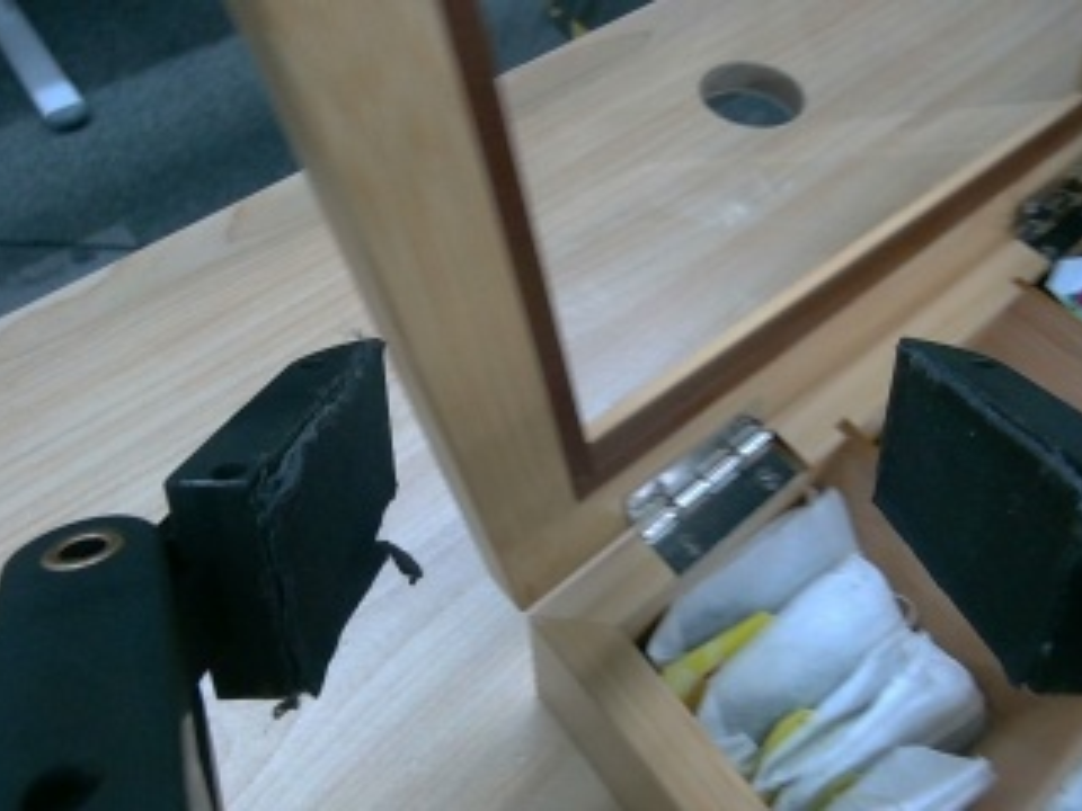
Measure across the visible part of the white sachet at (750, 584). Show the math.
True size ≈ 1.5 cm
Edges: (733, 562), (770, 610)
Apparent size = √((770 - 733)² + (610 - 562)²) = 61 px
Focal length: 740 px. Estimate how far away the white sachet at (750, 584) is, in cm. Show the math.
Distance from the camera = focal length × true size / apparent size = 740 × 1.5 / 61 = 18.2 cm
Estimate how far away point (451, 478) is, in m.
0.12
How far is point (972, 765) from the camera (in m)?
0.14
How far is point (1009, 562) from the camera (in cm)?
7.8
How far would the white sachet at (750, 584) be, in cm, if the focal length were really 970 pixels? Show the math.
Distance from the camera = focal length × true size / apparent size = 970 × 1.5 / 61 = 23.9 cm
